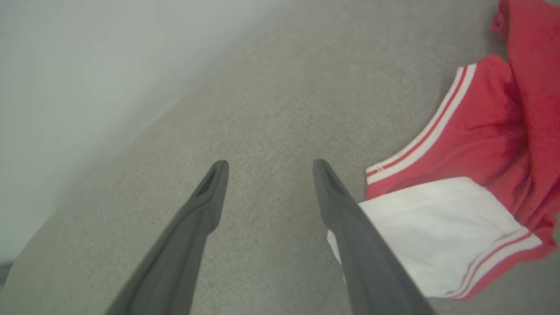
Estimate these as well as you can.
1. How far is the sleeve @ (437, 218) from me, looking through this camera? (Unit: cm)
Roughly 17.2 centimeters.
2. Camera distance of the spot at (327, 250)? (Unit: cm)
Roughly 20.2 centimeters.
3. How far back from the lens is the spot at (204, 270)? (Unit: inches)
Roughly 8.7 inches.
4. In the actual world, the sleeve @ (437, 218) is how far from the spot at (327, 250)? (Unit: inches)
Roughly 3.9 inches.
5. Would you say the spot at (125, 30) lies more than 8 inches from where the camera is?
Yes.
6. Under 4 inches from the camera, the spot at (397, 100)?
No.
